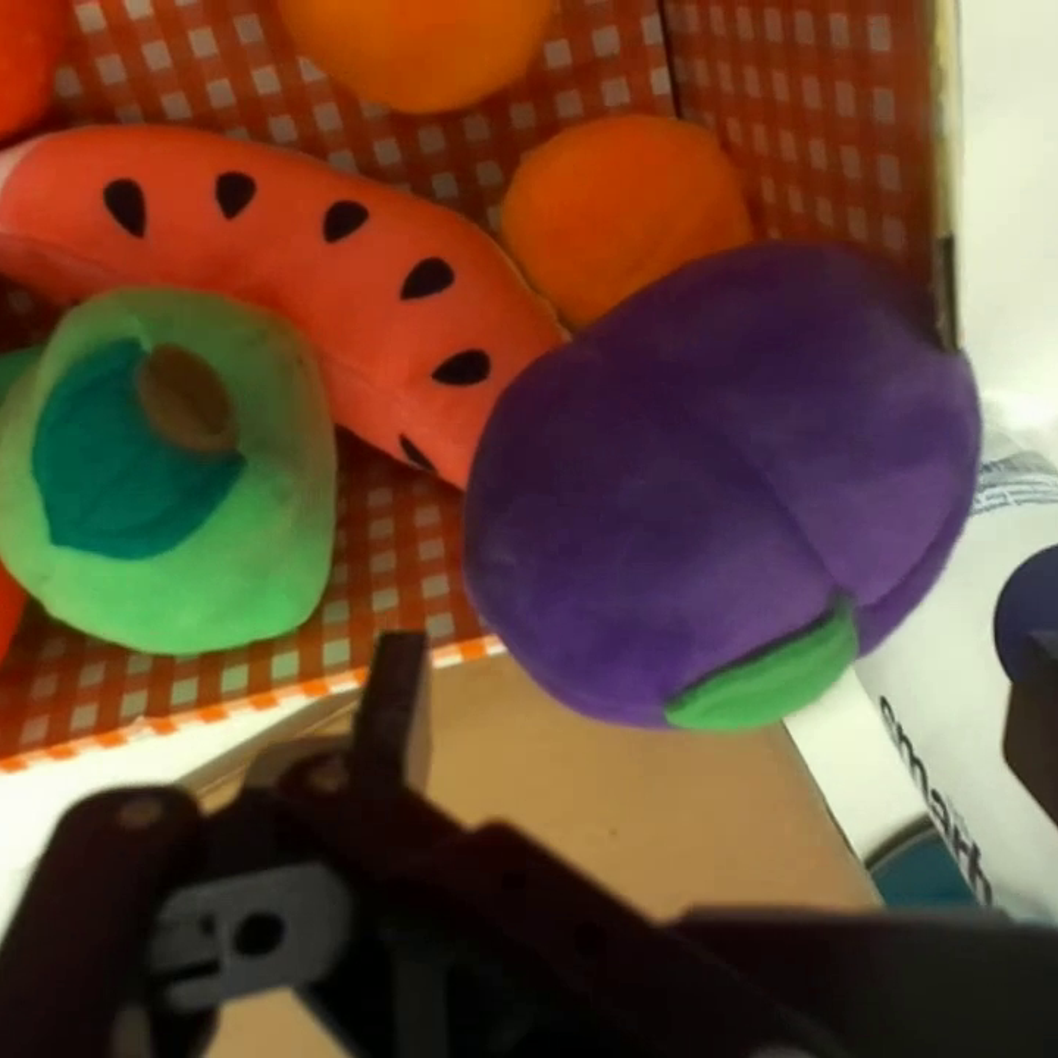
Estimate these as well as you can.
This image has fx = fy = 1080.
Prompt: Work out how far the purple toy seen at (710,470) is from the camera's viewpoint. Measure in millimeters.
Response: 144 mm.

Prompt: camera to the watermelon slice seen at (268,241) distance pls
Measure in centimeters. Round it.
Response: 21 cm.

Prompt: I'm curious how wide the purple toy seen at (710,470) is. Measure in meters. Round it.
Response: 0.08 m.

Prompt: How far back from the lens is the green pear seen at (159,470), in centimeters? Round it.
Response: 16 cm.

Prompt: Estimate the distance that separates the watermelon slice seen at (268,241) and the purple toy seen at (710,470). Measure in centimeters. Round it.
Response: 11 cm.

